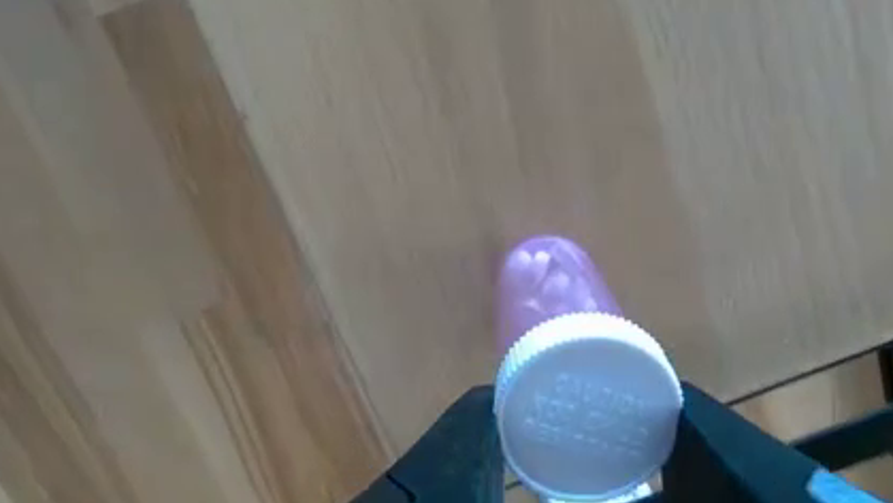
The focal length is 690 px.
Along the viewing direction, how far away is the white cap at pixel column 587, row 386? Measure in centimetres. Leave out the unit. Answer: 9
